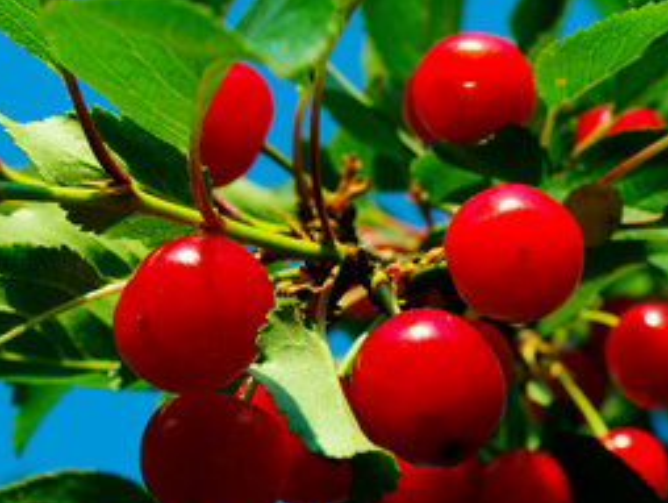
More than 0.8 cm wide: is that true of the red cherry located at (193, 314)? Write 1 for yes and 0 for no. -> 1
